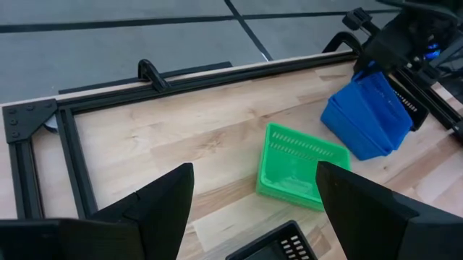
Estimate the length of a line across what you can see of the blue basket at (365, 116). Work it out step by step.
Physical size ≈ 13.9 cm
Opposite edges: (342, 141), (395, 96)
Size in the image = sqrt((395 - 342)^2 + (141 - 96)^2) = 70 px
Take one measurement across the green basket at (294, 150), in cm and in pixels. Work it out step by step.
Physical size ≈ 11.6 cm
Opposite edges: (292, 202), (312, 136)
Size in the image = sqrt((312 - 292)^2 + (202 - 136)^2) = 69 px
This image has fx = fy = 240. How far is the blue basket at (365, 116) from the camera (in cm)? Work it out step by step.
Depth = focal length * physical size / size in the image = 240 * 13.9 / 70 = 47.7 cm
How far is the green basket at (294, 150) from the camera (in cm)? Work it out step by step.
Depth = focal length * physical size / size in the image = 240 * 11.6 / 69 = 40.3 cm
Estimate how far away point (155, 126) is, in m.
0.392
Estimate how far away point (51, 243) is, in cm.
3.6
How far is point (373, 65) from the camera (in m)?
0.422
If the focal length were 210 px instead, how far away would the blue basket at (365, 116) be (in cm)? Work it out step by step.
Depth = focal length * physical size / size in the image = 210 * 13.9 / 70 = 41.7 cm
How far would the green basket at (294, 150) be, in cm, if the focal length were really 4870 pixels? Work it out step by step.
Depth = focal length * physical size / size in the image = 4870 * 11.6 / 69 = 818.7 cm
